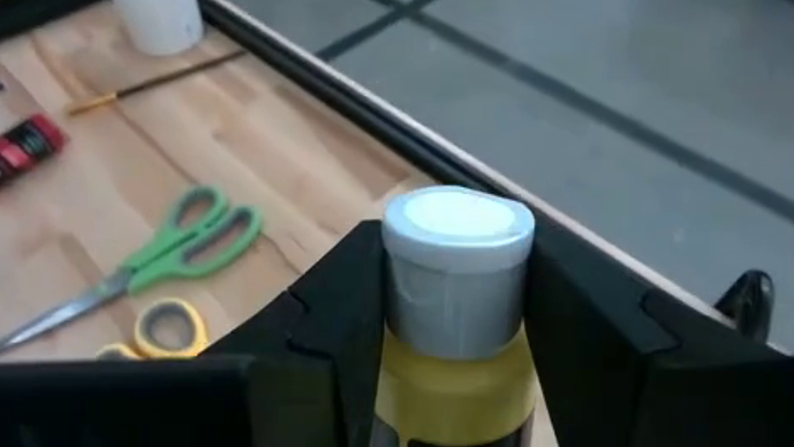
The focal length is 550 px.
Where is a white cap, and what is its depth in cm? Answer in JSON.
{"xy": [456, 228], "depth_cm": 9.4}
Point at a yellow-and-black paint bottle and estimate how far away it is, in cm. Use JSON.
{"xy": [456, 397], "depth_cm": 9.2}
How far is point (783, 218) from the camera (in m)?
1.52
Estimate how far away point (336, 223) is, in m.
0.43
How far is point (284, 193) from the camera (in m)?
0.45
